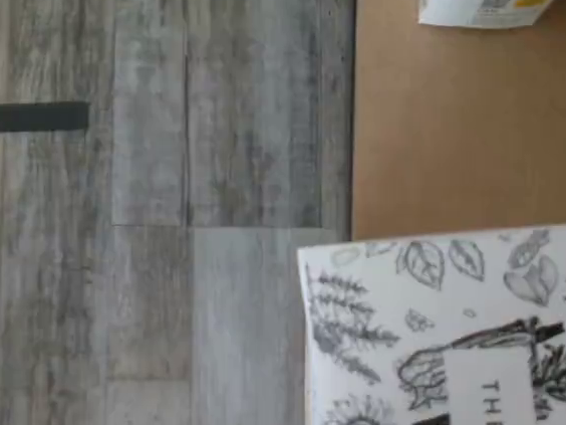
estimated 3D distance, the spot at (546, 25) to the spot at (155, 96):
235 mm.
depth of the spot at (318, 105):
390 mm.
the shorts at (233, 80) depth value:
No shorts in this image.
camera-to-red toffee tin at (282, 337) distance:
Not in frame.
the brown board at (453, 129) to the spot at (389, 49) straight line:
52 mm.
